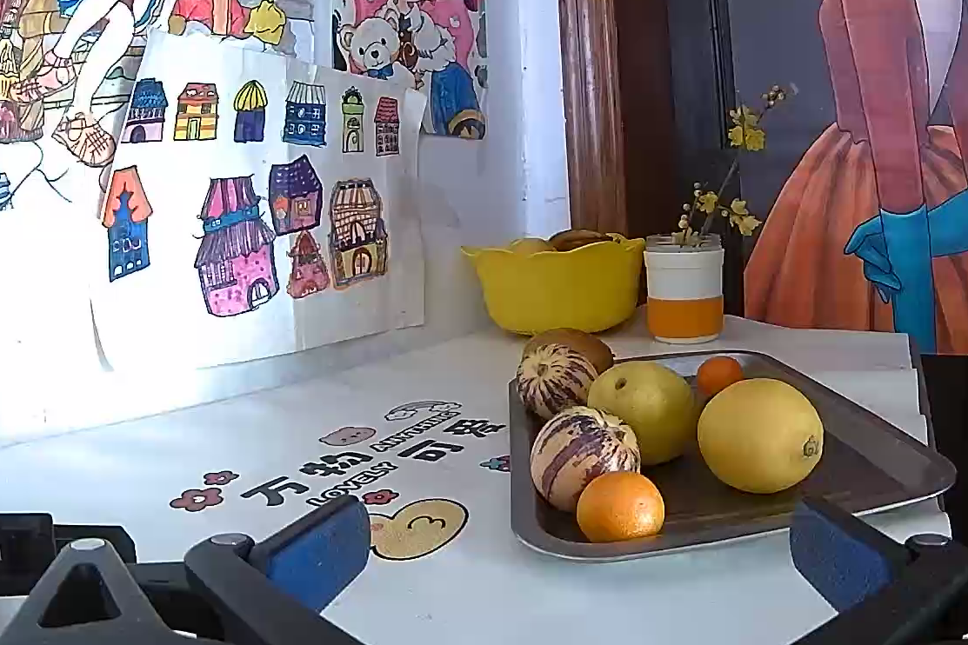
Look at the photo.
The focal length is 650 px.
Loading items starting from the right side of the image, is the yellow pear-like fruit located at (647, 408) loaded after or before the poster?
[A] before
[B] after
B

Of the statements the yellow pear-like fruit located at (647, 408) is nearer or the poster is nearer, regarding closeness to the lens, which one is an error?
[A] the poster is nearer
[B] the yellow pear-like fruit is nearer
A

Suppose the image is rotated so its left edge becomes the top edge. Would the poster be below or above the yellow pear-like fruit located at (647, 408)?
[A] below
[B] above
A

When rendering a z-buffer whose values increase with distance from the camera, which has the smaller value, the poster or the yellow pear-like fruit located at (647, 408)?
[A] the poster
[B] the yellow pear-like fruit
B

